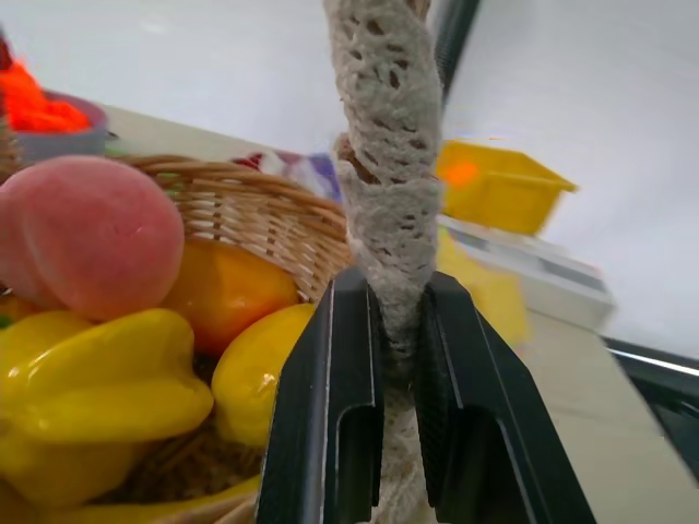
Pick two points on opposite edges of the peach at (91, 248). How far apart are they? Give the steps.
Real size ≈ 6.8 cm
Opposite edges: (91, 157), (91, 318)
Size in the image = 318 - 157 = 161 px
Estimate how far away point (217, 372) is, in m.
0.192
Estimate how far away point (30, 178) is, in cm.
15.8
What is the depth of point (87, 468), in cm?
14.5
